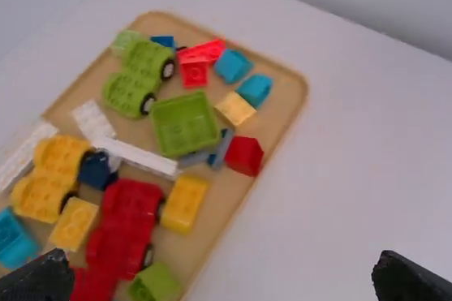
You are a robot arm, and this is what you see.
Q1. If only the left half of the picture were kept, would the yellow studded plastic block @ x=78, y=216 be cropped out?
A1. No

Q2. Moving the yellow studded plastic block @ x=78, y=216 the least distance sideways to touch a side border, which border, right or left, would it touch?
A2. Left

